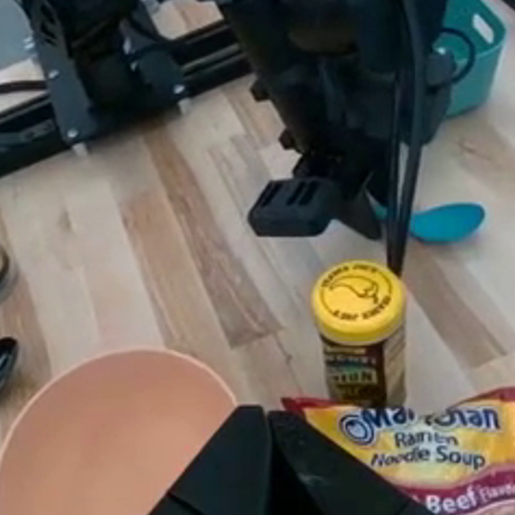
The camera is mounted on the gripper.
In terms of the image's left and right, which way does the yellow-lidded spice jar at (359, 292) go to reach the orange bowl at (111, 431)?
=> left
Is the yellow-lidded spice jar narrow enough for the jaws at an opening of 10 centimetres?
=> yes
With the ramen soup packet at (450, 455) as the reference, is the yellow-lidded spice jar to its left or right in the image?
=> left
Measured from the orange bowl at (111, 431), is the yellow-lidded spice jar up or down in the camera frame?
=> up
